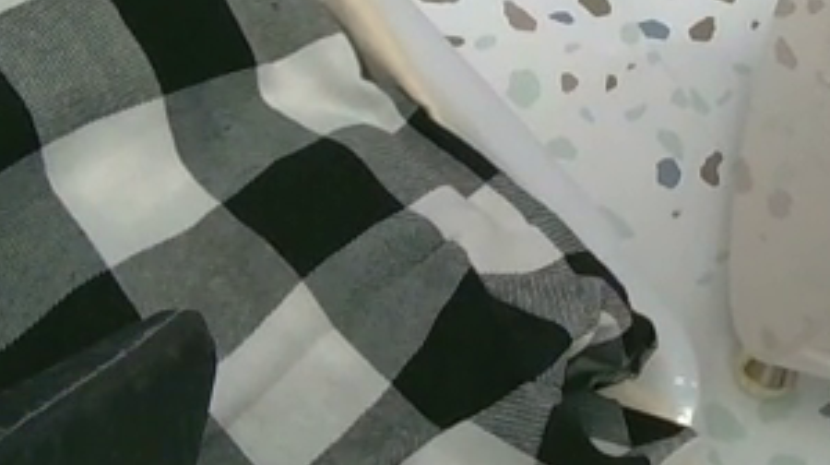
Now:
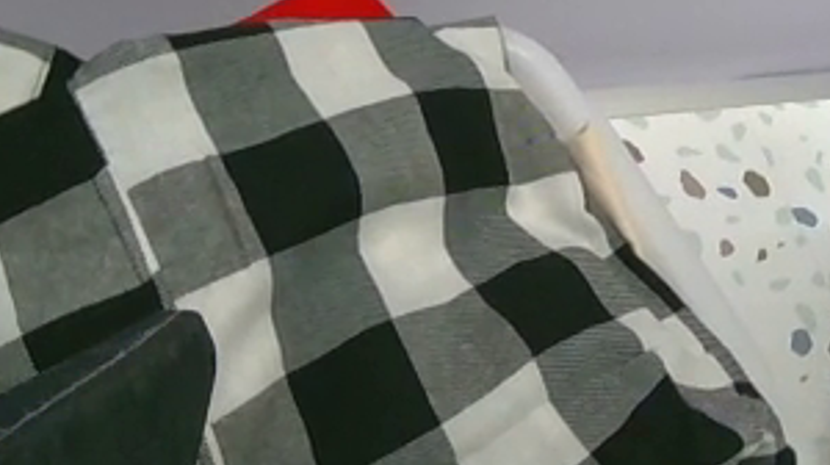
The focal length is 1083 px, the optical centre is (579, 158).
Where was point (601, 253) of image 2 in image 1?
[391, 126]
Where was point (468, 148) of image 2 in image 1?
[187, 30]
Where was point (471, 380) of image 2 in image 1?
[225, 324]
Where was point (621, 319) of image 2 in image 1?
[413, 207]
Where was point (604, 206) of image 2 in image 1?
[384, 68]
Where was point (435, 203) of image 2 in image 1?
[152, 108]
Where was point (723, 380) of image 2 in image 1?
[551, 255]
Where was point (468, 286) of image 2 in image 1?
[215, 203]
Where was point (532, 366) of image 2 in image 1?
[302, 291]
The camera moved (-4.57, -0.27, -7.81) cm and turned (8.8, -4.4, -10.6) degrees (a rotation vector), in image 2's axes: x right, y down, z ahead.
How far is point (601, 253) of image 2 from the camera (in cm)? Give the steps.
Same point in image 1: (391, 126)
Lens distortion: small
Without the rotation = (391, 126) rotated by (-8.8, 4.4, 10.6) degrees = (468, 265)
Disparity in x = 468 - 601 = -133 px
Pixels from centre = 468 - 579 = -111 px
Depth = (focal length * move right - pixels from centre * move ahead) / disparity = (1083 * (-4.57) - (-111) * (-7.81)) / (-133) = (-4949.31 - 866.91) / (-133) = -5816.22 / (-133) = 43.7 cm
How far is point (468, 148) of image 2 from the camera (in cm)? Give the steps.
Same point in image 1: (187, 30)
Lens distortion: small
Without the rotation = (187, 30) rotated by (-8.8, 4.4, 10.6) degrees = (296, 137)
Disparity in x = 296 - 468 = -172 px
Pixels from centre = 296 - 579 = -283 px
Depth = (focal length * move right - pixels from centre * move ahead) / disparity = (1083 * (-4.57) - (-283) * (-7.81)) / (-172) = (-4949.31 - 2210.23) / (-172) = -7159.54 / (-172) = 41.6 cm
